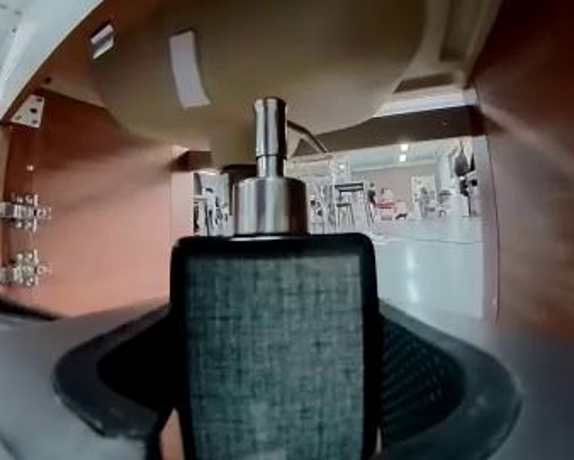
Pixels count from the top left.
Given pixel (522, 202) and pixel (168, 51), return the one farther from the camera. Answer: pixel (522, 202)
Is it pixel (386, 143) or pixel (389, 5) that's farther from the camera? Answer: pixel (386, 143)
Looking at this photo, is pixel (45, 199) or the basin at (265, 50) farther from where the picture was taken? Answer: pixel (45, 199)
